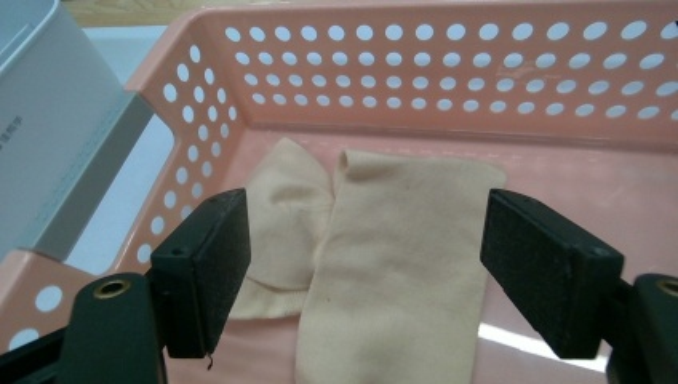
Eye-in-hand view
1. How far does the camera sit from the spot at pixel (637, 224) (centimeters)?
17.4 centimeters.
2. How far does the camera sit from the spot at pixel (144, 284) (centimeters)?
6.7 centimeters.
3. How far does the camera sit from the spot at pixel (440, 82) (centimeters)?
19.3 centimeters.
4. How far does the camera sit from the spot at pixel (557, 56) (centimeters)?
16.9 centimeters.
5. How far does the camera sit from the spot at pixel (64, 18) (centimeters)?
22.9 centimeters.
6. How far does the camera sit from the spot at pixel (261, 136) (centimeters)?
24.3 centimeters.
